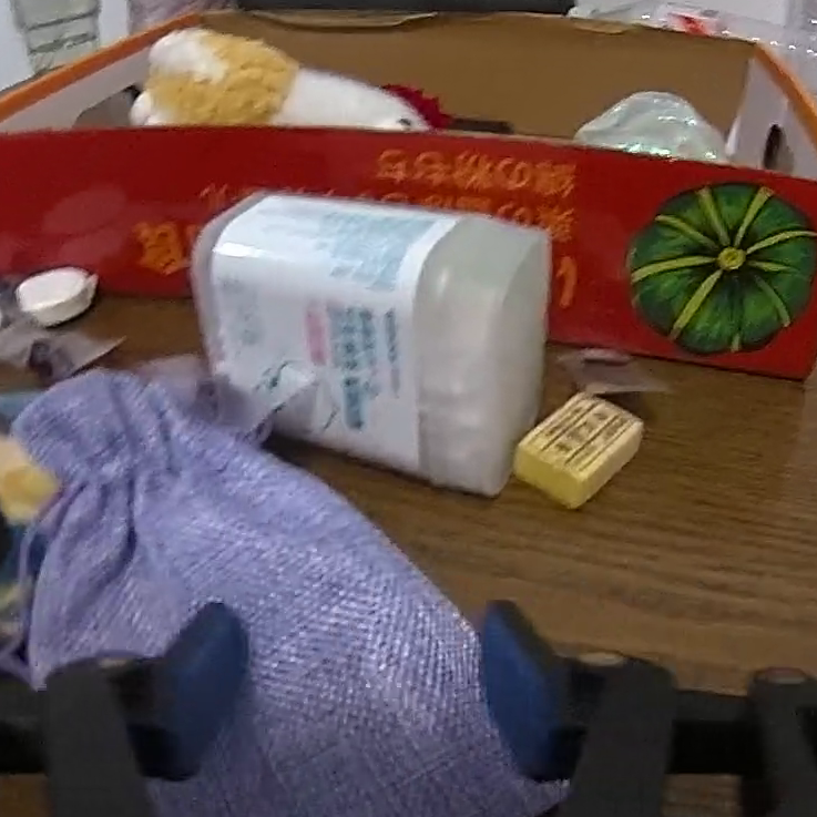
<question>If a camera held a short fixed distance away must tile images to capture a whole object, which of the white plastic jar at [380, 339] or the small yellow box at [580, 450] would need more tiles?</question>
<answer>The white plastic jar</answer>
<question>Is it false or true that the white plastic jar at [380, 339] lies on the side of the purple cloth pouch at [247, 550] opposite the left?</question>
<answer>True</answer>
<question>Someone told to hand over the left one of the white plastic jar at [380, 339] and the purple cloth pouch at [247, 550], as seen in this photo, gives the white plastic jar at [380, 339]. Was that wrong?</question>
<answer>Yes</answer>
<question>Which word should not go in the gap of 'in real life, the white plastic jar at [380, 339] is ___ than the small yellow box at [580, 450]', bigger or smaller?</question>
<answer>Smaller</answer>
<question>To set a cup down right next to the red cardboard box at [99, 193], which side of the image should it go on, left or right?</question>
<answer>Left</answer>
<question>The small yellow box at [580, 450] lands on which side, right or left, if the image is flipped side-to-side?</question>
<answer>Left</answer>
